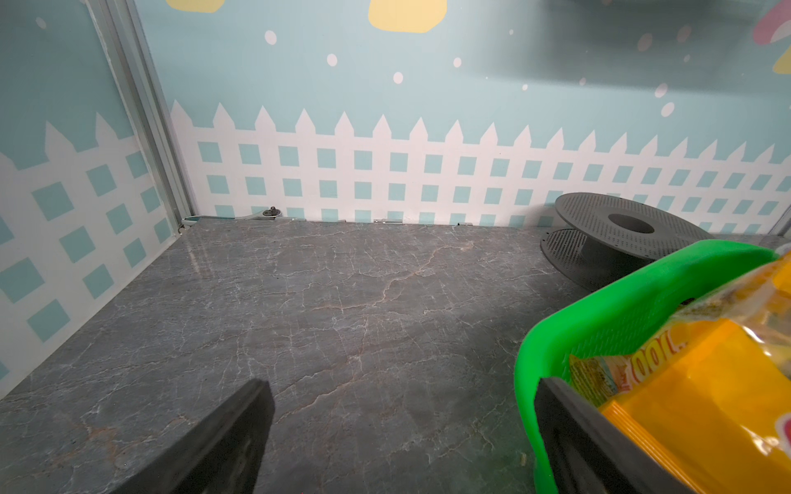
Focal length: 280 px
Along the direction of approach, how far does the basket at (605,325) lie ahead of the tips (m)? Number only. Answer: 0.084
sideways move needed to align with the basket at (605,325) (m)? Number only. Positive means right. Answer: 0.144
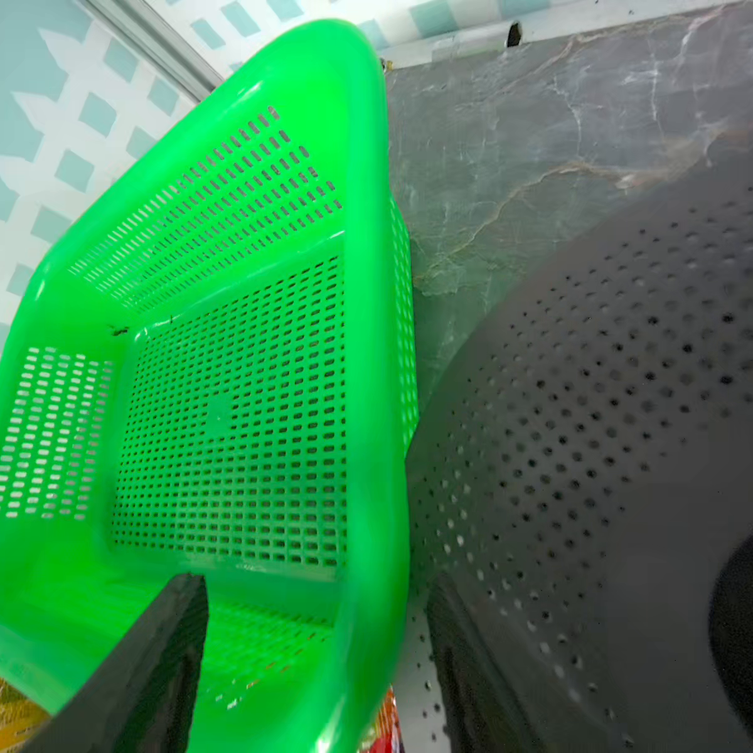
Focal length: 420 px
Along the direction of approach, how far does the dark grey perforated spool at (688,388) lie ahead of the tips (m)? Number only. Answer: 0.022
sideways move needed to align with the dark grey perforated spool at (688,388) (m)? Number only. Use signs: + is right. Answer: 0.084
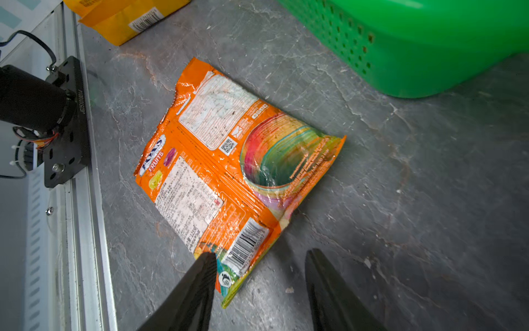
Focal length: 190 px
Along the direction of approach, how far does the orange bag at (234,162) lie ahead of the tips (m)? Number only. Answer: 0.062
sideways move needed to align with the orange bag at (234,162) (m)? Number only. Count right as positive. Answer: -0.021
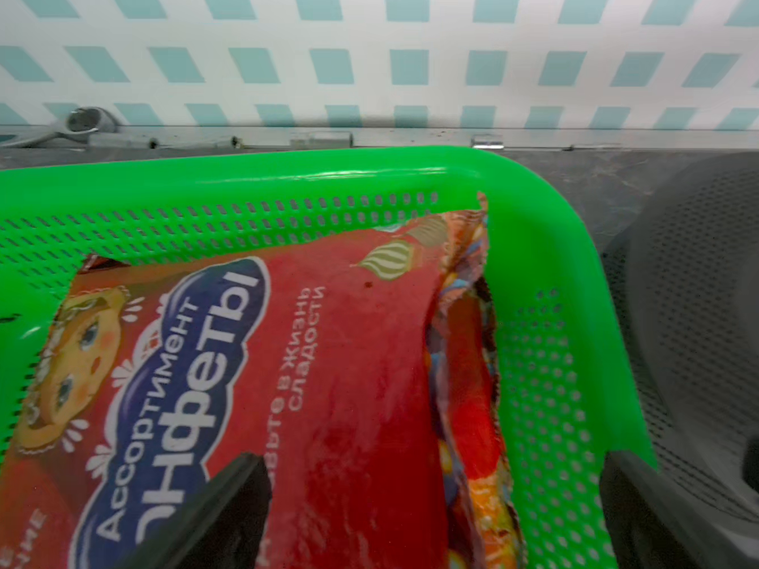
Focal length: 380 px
Along the direction of approach, how far does the red candy bag at (283,353) lie ahead of the tips (m)? Number only. Answer: 0.041
sideways move needed to align with the red candy bag at (283,353) (m)? Number only. Count right as positive. Answer: -0.049
